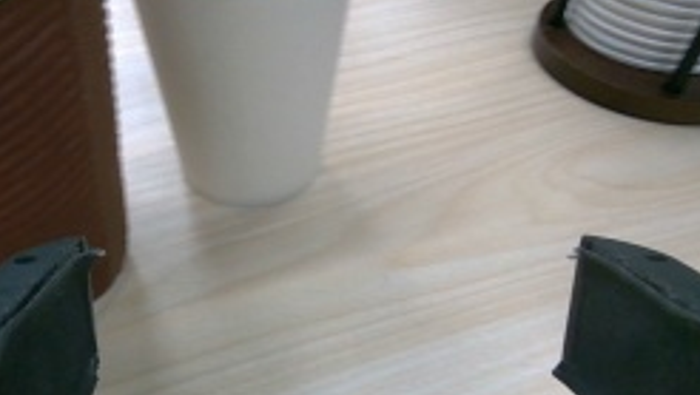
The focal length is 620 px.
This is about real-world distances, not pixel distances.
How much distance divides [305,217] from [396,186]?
38 mm

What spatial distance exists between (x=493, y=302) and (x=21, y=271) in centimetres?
15.0

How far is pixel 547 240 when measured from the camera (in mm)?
221

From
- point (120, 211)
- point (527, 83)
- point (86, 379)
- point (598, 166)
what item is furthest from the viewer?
point (527, 83)

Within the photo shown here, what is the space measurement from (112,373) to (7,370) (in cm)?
10.8

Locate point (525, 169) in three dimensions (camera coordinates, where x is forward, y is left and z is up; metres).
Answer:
(0.248, -0.067, 0.011)

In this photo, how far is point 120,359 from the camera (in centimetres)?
16.9

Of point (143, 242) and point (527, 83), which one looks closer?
point (143, 242)

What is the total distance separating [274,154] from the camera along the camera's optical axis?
0.20 meters

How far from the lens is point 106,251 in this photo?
174 millimetres

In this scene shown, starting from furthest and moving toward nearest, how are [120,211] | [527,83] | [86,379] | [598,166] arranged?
[527,83]
[598,166]
[120,211]
[86,379]

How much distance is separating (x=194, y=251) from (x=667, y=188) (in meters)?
0.18

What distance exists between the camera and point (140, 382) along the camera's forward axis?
0.541 ft

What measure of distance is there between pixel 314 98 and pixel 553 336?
4.07 inches

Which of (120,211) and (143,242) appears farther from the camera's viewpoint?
(143,242)

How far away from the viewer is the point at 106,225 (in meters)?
0.17

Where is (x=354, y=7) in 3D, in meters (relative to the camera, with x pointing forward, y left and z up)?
(0.338, -0.001, 0.102)

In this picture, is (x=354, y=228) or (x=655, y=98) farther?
(x=655, y=98)

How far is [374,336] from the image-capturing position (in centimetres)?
18.4

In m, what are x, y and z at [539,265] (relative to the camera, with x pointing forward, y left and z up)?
(0.212, -0.062, -0.023)

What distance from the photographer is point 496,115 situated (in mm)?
273

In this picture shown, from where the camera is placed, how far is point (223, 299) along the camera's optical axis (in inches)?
7.42

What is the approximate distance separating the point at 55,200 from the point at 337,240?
0.10m
